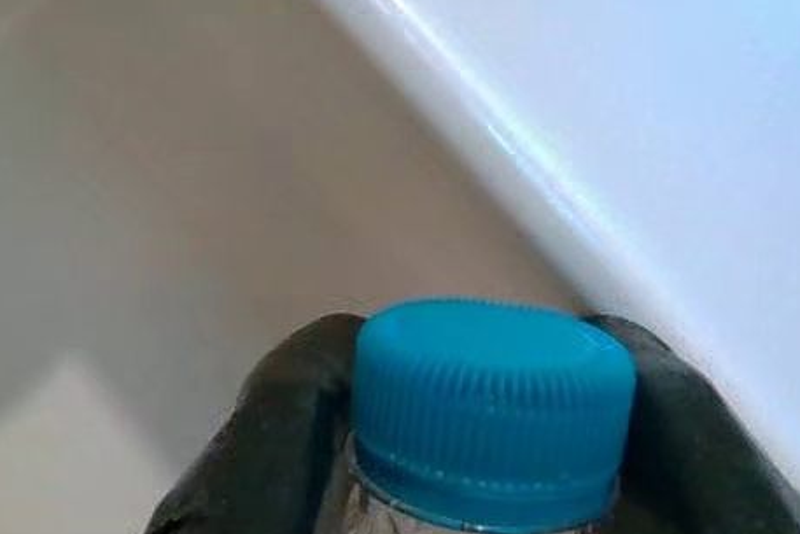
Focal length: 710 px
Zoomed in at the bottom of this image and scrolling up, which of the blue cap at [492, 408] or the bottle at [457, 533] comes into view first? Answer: The bottle.
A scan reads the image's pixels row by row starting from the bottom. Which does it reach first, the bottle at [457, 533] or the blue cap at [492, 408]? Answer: The bottle.
